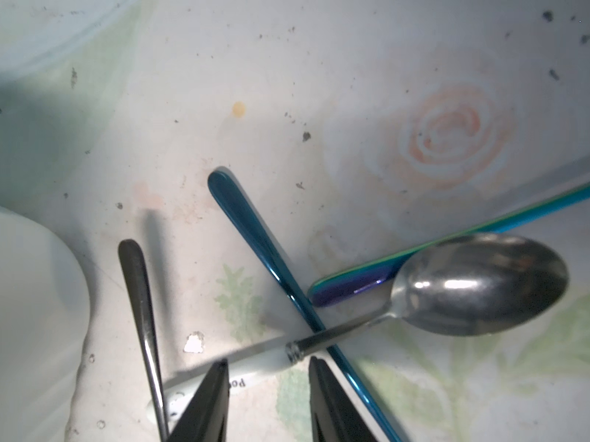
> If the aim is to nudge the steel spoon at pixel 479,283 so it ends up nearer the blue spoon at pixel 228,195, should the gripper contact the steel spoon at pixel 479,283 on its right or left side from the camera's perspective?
right
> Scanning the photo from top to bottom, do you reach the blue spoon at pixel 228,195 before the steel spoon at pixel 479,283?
yes
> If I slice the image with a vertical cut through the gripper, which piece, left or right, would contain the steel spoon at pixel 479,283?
right
